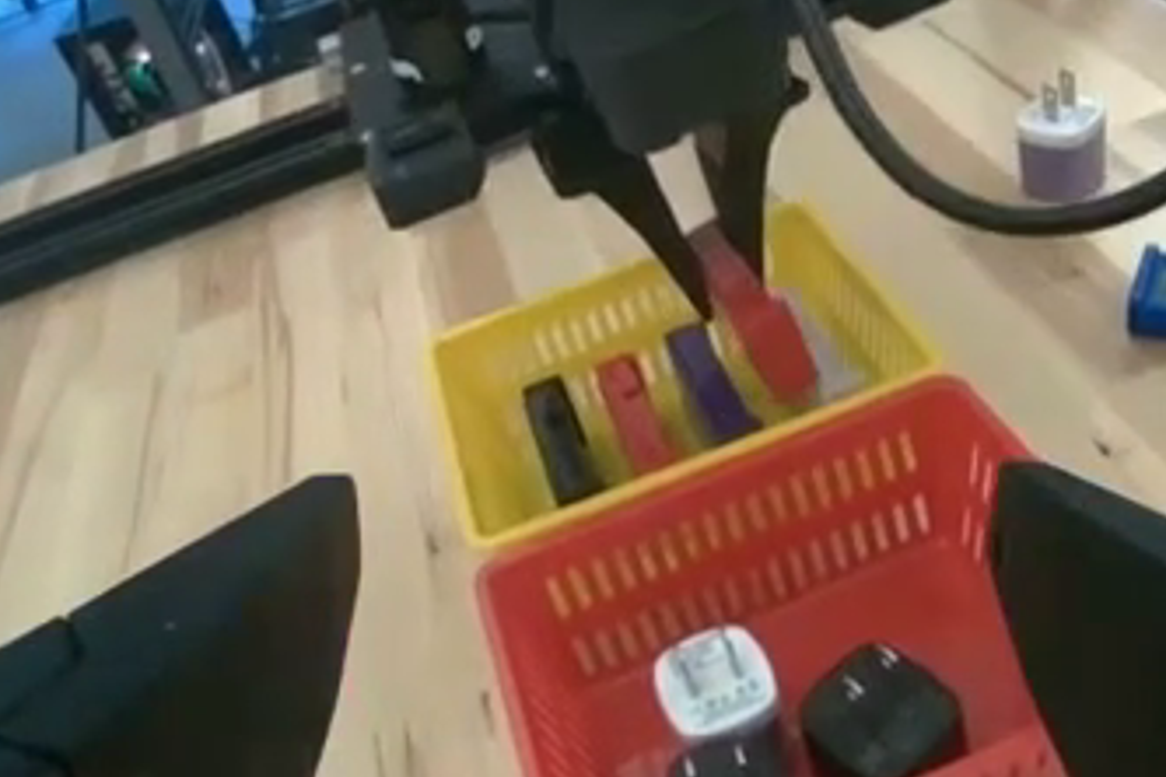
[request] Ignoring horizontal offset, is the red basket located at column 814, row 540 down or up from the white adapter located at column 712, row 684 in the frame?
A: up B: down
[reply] A
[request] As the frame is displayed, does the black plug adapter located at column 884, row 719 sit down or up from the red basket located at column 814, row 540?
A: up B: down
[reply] B
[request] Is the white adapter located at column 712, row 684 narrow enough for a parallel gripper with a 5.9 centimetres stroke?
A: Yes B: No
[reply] A
